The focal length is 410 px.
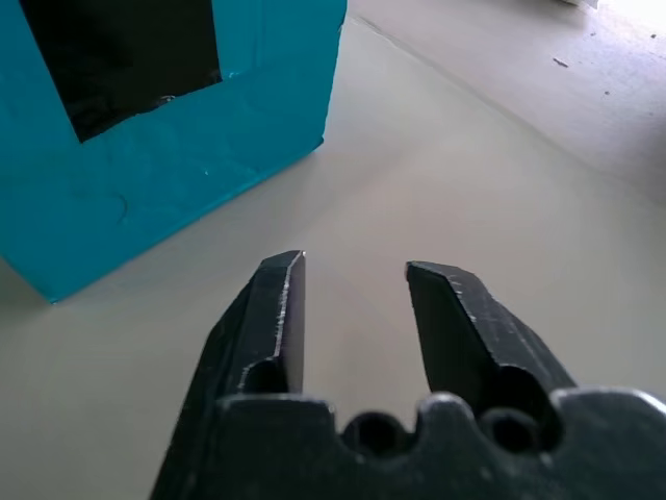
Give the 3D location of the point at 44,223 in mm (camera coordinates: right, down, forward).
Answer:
(-83, -8, 119)

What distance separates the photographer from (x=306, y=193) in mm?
186

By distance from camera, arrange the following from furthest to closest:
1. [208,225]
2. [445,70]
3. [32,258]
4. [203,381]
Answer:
[445,70], [208,225], [32,258], [203,381]

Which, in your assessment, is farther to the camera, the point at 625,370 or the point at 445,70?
the point at 445,70

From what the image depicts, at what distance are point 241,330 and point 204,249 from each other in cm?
10.1

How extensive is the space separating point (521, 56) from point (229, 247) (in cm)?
25.0

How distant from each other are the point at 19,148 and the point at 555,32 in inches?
14.12

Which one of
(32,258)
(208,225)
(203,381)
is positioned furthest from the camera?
(208,225)

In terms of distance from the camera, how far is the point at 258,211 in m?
0.177

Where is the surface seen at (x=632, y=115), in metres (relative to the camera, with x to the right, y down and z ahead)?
(0.192, -0.085, 0.256)

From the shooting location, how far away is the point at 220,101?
0.455ft

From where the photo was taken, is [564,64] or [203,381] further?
[564,64]

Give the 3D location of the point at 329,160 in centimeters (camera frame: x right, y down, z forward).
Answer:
(0.1, -4.3, 19.9)

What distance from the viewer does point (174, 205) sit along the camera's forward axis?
0.510ft

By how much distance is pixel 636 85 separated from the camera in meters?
0.278

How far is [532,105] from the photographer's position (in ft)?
0.813

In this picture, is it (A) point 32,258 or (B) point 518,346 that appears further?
(A) point 32,258

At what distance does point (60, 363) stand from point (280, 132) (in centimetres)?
11.6

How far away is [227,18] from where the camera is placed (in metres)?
0.119

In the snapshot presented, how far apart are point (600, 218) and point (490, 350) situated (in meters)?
0.173

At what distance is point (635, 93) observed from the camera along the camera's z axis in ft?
0.894

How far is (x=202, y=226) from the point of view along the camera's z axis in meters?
0.169
